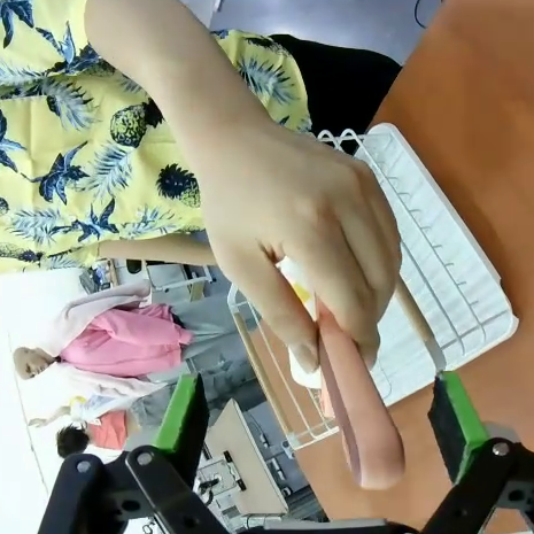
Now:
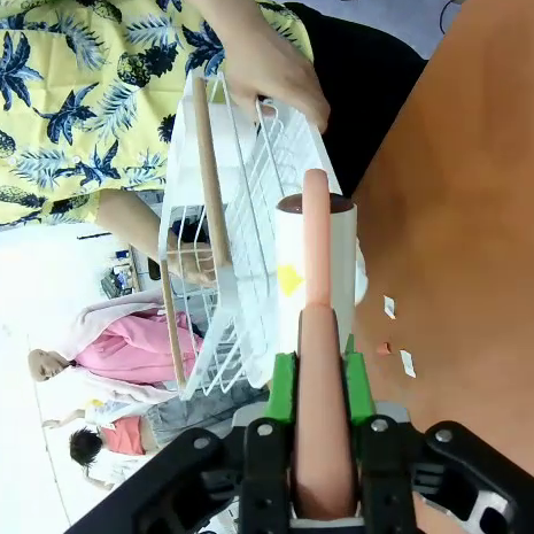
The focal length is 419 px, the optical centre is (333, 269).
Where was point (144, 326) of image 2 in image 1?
[126, 319]
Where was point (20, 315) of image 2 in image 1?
[0, 314]
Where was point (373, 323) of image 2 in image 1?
hidden
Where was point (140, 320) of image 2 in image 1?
[123, 313]
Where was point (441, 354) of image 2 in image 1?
hidden
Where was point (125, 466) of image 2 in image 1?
hidden
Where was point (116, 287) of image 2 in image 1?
[94, 282]
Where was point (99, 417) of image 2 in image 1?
[84, 413]
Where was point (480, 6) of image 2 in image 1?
[457, 7]
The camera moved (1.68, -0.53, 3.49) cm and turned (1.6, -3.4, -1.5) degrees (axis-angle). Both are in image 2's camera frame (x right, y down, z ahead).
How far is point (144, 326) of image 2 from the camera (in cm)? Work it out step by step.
In image 1: (126, 319)
Lens distortion: too large to triangulate
Estimated depth ≈ 191.9 cm
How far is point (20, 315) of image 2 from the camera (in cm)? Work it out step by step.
In image 1: (0, 314)
Lens distortion: too large to triangulate
Estimated depth ≈ 432.9 cm
